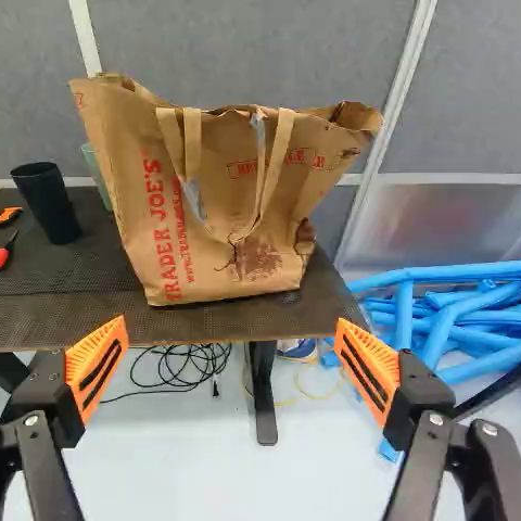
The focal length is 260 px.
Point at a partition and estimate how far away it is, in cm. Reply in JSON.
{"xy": [243, 43], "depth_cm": 65.7}
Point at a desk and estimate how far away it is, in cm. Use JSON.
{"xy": [16, 300], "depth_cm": 47.4}
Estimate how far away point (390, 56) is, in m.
0.675
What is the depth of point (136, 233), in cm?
38.4
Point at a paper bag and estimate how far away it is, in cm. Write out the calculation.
Pixel: (210, 216)
Opposite edges: (202, 302), (225, 106)
Apparent span = sqrt((225 - 202)^2 + (302 - 106)^2) = 197 px
Physical span ≈ 29.0 cm
Depth = focal length * physical span / apparent span = 260 * 29.0 / 197 = 38.3 cm
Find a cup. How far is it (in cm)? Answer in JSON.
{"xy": [46, 205], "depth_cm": 54.4}
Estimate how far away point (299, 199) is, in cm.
41.9
